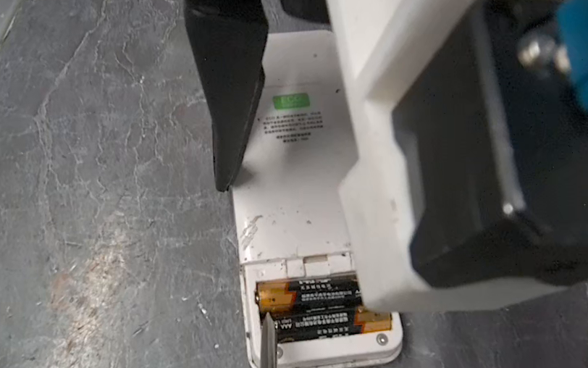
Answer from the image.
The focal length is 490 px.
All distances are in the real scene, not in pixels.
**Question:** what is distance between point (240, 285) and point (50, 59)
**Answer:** 5.5 inches.

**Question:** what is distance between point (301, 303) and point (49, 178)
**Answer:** 4.6 inches.

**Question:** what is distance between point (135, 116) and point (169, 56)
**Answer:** 1.4 inches.

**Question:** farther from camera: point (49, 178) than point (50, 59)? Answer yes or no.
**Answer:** No.

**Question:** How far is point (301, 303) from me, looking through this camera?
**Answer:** 6.5 inches.

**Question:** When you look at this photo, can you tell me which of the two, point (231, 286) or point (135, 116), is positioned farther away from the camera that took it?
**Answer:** Point (135, 116).

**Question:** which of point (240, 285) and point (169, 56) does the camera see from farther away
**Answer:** Point (169, 56).

